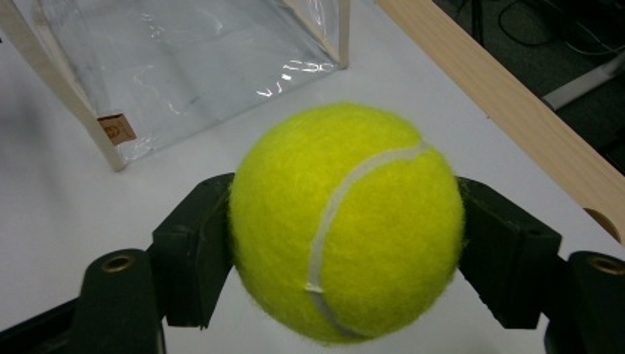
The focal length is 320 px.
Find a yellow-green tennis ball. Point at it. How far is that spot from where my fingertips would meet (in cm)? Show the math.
Where the fingertips would meet: pixel (337, 195), depth: about 11.2 cm
Yellow-green tennis ball: pixel (348, 211), depth: about 6.9 cm
Forward = object depth - fingertip depth = 6.9 - 11.2 = -4.3 cm
Right of the fingertips: about -0.1 cm
Down from the fingertips: about 0.1 cm
Total distance = sqrt(forward^2 + right^2 + down^2) = sqrt((-4.3)^2 + (-0.1)^2 + 0.1^2) = 4.3 cm
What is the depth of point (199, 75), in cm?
32.7
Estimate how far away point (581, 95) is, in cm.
120.6
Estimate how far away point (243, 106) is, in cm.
31.5
